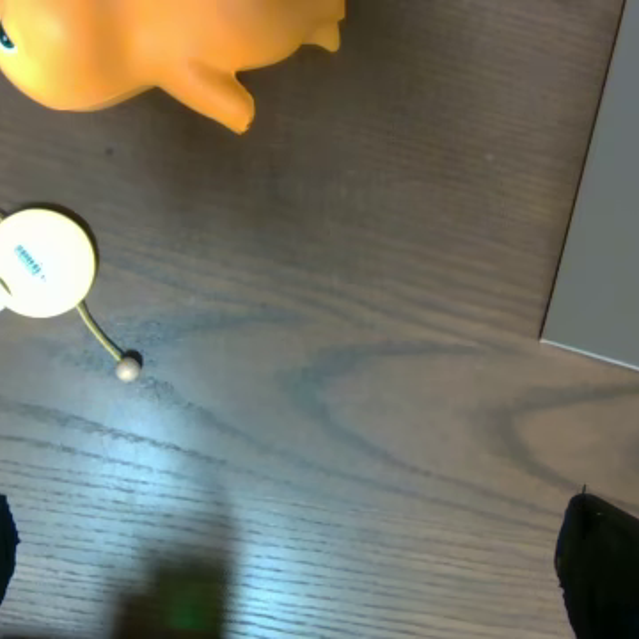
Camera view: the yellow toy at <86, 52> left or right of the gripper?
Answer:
Left
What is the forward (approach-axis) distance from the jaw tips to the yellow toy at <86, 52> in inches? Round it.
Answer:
Approx. 6 inches
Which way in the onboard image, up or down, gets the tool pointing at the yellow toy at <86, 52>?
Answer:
Up
